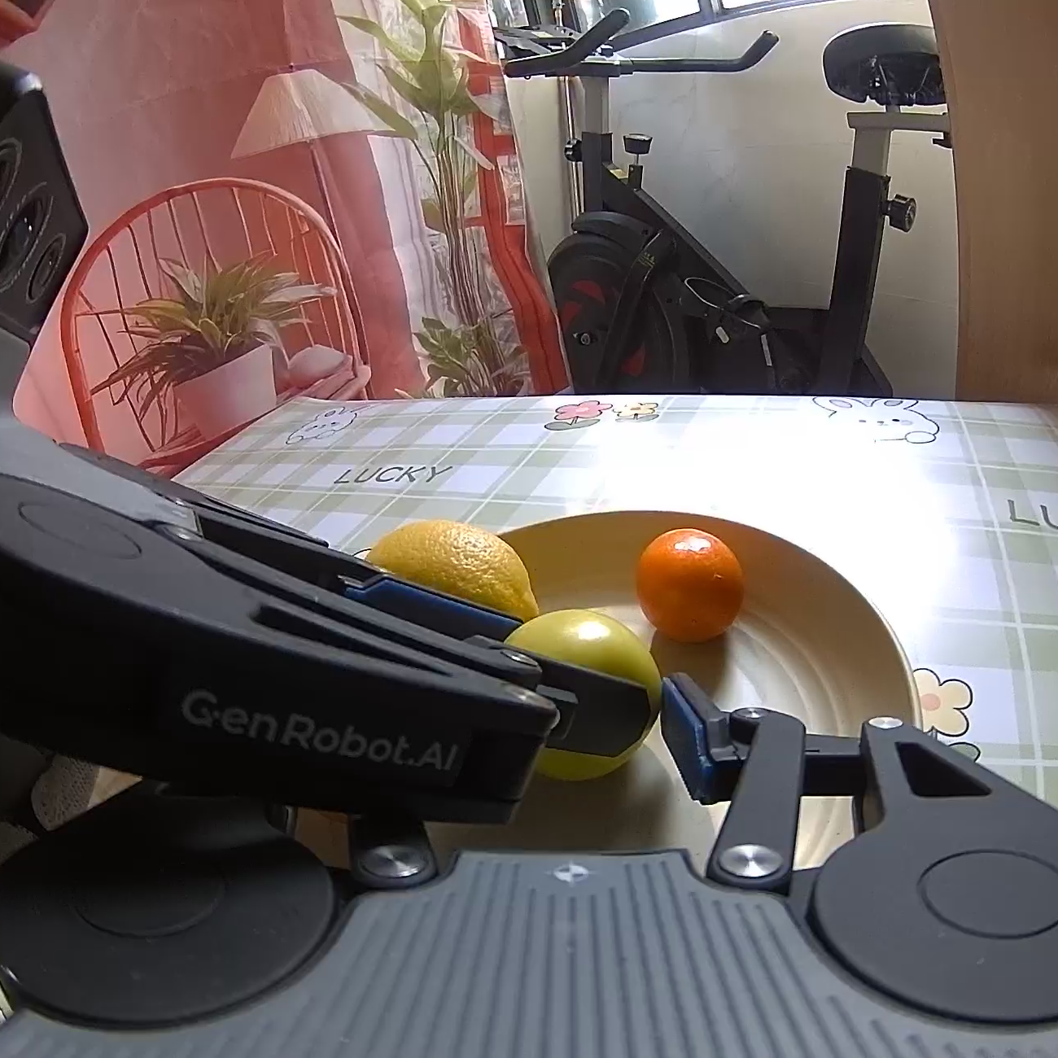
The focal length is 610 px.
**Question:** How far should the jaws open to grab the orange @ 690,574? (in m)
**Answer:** 0.037 metres

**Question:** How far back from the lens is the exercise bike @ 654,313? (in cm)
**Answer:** 108.5 centimetres

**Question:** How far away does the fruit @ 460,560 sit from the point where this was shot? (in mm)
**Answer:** 185 millimetres

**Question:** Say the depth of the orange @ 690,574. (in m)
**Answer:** 0.184 metres

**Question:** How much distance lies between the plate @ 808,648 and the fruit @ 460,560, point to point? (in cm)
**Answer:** 11.1 centimetres

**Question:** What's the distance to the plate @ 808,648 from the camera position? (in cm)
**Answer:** 17.6 centimetres

